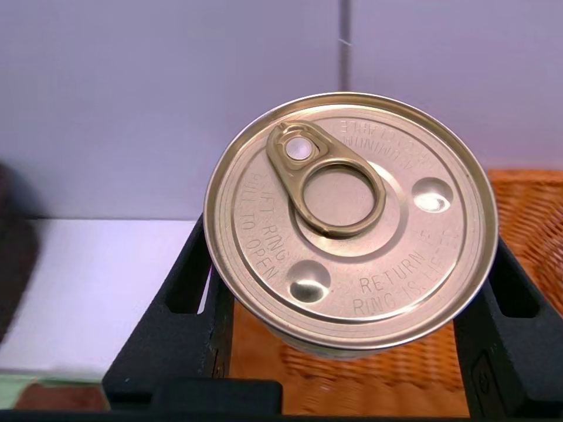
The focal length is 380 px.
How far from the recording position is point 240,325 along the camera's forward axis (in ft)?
0.933

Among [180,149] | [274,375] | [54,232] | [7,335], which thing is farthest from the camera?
[54,232]

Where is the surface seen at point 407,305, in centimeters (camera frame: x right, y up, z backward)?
(2.6, -2.0, -7.8)

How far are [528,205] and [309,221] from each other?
29.6 cm

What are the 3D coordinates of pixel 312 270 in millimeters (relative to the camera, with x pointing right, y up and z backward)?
(7, -13, -82)

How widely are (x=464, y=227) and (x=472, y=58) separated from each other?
19.3 cm

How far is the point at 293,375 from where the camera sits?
1.001 feet

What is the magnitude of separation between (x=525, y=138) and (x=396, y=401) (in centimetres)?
22.0

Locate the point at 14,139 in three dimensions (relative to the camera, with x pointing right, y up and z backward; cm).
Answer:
(-22.8, 6.2, -33.8)

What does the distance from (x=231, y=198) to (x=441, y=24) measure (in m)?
0.194

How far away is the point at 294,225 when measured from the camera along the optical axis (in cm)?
8.8

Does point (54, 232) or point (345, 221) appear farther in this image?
point (54, 232)

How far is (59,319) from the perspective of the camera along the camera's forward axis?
1.243 ft

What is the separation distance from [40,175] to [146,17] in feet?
0.741

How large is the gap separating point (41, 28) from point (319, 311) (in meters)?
0.266

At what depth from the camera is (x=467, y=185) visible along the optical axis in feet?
0.298

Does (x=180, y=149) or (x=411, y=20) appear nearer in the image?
(x=411, y=20)

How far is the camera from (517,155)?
0.294m

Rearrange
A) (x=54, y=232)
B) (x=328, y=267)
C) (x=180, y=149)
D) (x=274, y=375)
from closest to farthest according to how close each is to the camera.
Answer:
(x=328, y=267)
(x=274, y=375)
(x=180, y=149)
(x=54, y=232)

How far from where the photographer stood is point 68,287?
398mm

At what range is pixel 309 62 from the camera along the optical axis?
24.7cm

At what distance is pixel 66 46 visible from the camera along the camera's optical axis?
254mm

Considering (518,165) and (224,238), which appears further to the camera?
(518,165)
